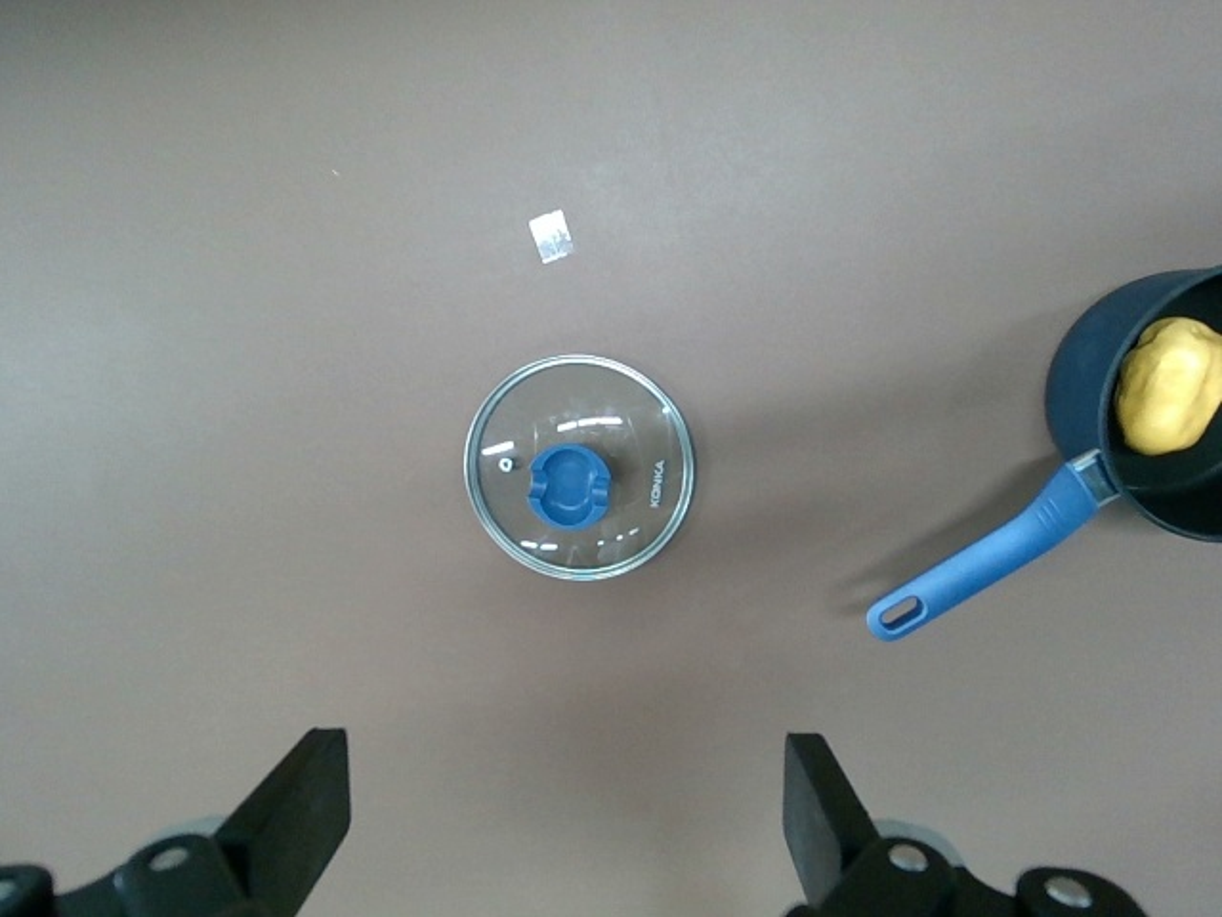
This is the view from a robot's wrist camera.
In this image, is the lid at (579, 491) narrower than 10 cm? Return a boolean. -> false
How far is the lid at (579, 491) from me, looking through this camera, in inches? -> 20 in
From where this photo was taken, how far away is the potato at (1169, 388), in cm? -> 45 cm
